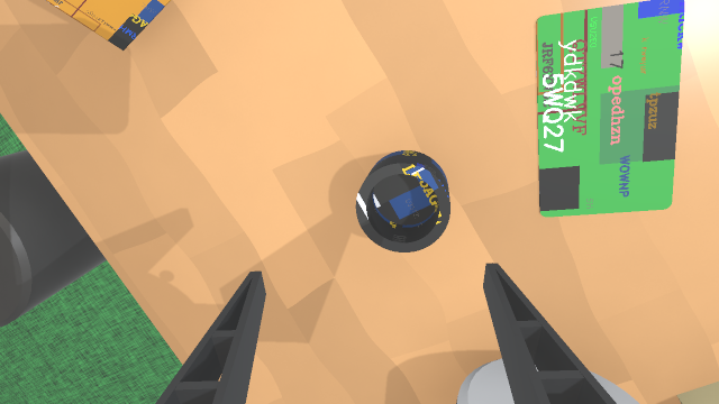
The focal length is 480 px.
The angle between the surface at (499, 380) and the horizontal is 90°.
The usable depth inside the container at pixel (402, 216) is 2.0 centimeters.
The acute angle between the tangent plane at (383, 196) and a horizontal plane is 0°.
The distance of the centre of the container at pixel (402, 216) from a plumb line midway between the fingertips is 0.4 centimeters.
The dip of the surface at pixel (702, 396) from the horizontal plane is 90°.
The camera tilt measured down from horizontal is 69°.
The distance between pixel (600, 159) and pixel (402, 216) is 8.8 centimeters.
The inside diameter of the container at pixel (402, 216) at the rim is 3.0 centimeters.
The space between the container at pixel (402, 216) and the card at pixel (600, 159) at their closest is 4.0 centimeters.
